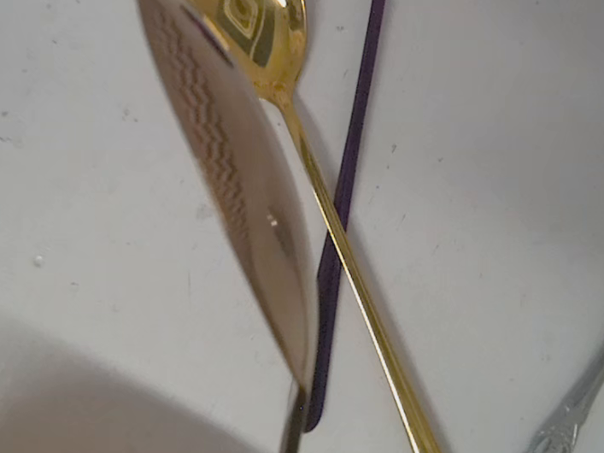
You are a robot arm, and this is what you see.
the gold spoon at (240, 1) distance from viewpoint (cm): 18.5
true distance the gold spoon at (240, 1) to the surface at (435, 208) (cm): 9.2
the surface at (67, 285) distance from lens (cm): 19.9
